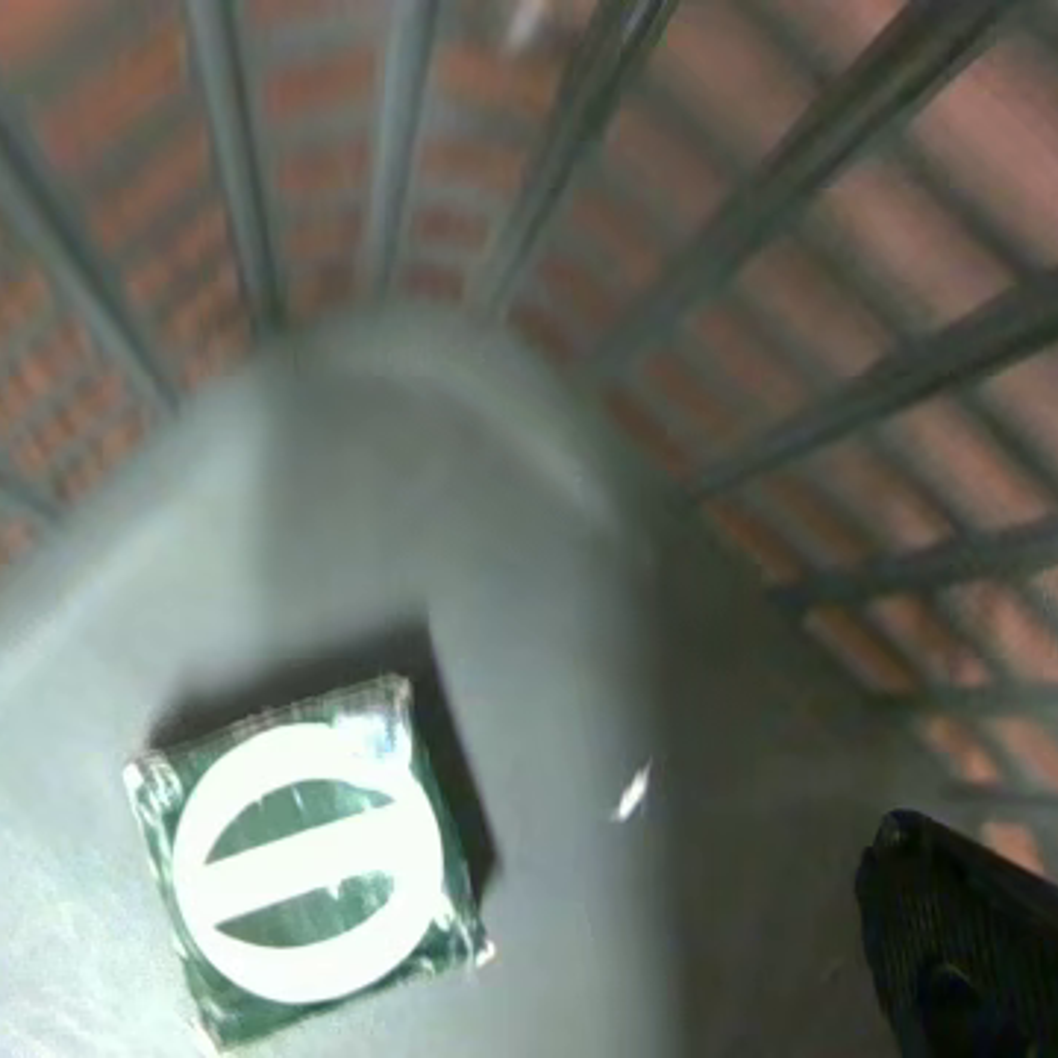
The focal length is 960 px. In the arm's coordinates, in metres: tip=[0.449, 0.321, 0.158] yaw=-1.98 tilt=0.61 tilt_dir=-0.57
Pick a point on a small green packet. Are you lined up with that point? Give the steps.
Small green packet: at (298, 827)
Where the gripper would land if lowered straight down: (328, 759)
Error right in the picture ≈ -0.007 m
Error up in the picture ≈ -0.014 m
Picture right, in the arm's axes = (cos(yaw), sin(yaw)) = (cos(-1.98), sin(-1.98)) = (-0.398, -0.917)
Picture up, in the arm's axes = (-sin(yaw), cos(yaw)) = (0.917, -0.398)
Move = error right * picture right + error up * picture up = -0.007 * (-0.398, -0.917) + (-0.014) * (0.917, -0.398) = (-0.010, 0.012) m
New position = tip + move = (0.449, 0.321) + (-0.010, 0.012) = (0.439, 0.333) m
Length of the move = sqrt((-0.010)^2 + 0.012^2) = 0.016 m
Lined up (within 0.02 m)? 0.016 < 0.02, so yes
